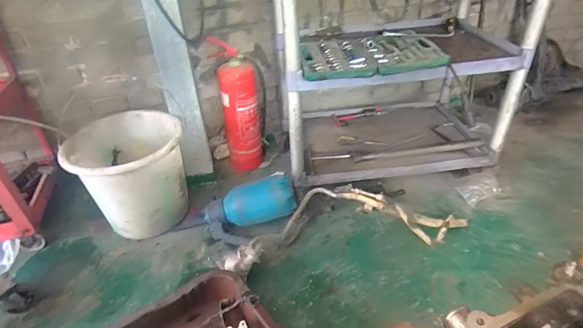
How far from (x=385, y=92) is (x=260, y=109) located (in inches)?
20.78

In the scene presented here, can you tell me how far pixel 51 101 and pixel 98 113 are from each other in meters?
0.132

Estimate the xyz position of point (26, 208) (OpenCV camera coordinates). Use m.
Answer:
(-0.746, 0.124, 1.010)

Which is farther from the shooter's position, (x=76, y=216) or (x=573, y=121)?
(x=573, y=121)

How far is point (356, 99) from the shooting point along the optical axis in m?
1.019

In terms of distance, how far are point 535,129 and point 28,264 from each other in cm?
187.0

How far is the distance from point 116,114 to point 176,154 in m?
0.238

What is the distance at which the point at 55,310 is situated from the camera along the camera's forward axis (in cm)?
90.1

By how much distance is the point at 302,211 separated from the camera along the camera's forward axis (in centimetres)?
109.1

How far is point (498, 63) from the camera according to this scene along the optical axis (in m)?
0.995

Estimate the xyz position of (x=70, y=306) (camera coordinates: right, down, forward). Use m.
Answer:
(-0.562, 0.363, 0.912)

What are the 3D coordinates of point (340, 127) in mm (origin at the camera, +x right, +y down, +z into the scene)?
(147, -110, 1071)

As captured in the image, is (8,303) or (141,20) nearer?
(8,303)

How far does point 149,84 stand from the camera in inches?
44.62

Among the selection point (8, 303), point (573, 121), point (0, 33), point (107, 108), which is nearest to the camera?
point (8, 303)

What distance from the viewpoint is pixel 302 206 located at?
1.077 meters

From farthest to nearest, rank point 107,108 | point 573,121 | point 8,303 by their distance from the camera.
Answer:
point 573,121, point 107,108, point 8,303

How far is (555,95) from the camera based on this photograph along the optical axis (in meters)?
1.458

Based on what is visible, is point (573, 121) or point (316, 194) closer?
point (316, 194)

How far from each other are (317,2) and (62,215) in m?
0.966

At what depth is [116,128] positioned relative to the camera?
3.565ft

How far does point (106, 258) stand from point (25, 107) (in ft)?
1.663

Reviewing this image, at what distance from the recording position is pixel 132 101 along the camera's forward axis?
1.189 metres
